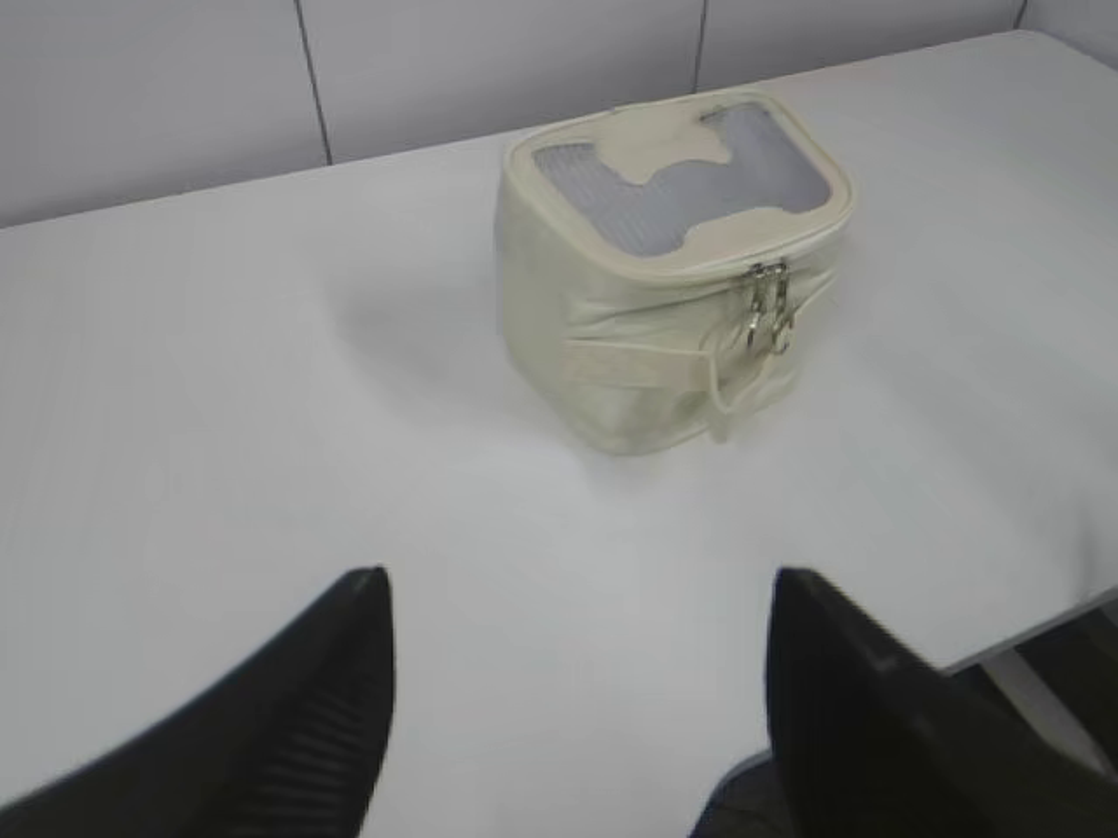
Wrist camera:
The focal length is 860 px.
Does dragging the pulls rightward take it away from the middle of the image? Yes
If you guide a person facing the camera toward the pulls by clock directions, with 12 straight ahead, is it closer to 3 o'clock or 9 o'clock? 9 o'clock
